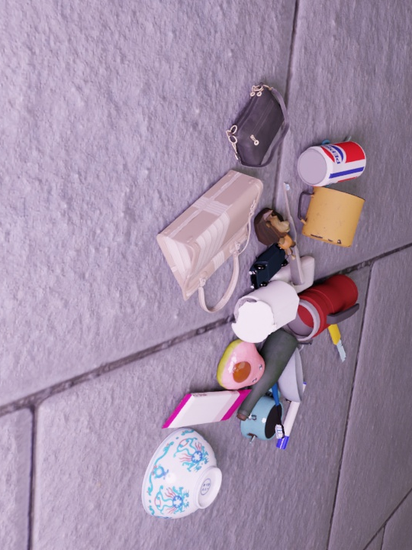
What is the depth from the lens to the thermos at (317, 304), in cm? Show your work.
Opposite edges: (284, 328), (356, 285)
Real size across the line of sight ≈ 16.3 cm
Apparent size = √((356 − 284)² + (328 − 285)²) = 84 px
Focal length ≈ 700 px
Distance from the camera = focal length × real size / apparent size = 700 × 16.3 / 84 = 135.8 cm
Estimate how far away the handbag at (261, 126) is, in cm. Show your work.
Opposite edges: (279, 93), (239, 162)
Real size across the line of sight ≈ 11.9 cm
Apparent size = √((279 − 239)² + (162 − 93)²) = 80 px
Distance from the camera = focal length × real size / apparent size = 700 × 11.9 / 80 = 104.1 cm
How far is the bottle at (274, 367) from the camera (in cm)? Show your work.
Opposite edges: (287, 331), (237, 417)
Real size across the line of sight ≈ 17.9 cm
Apparent size = √((287 − 237)² + (417 − 331)²) = 99 px
Distance from the camera = focal length × real size / apparent size = 700 × 17.9 / 99 = 126.6 cm
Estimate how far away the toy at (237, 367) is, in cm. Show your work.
Opposite edges: (237, 338), (237, 389)
Real size across the line of sight ≈ 8.5 cm
Apparent size = 389 − 338 = 51 px
Distance from the camera = focal length × real size / apparent size = 700 × 8.5 / 51 = 116.7 cm
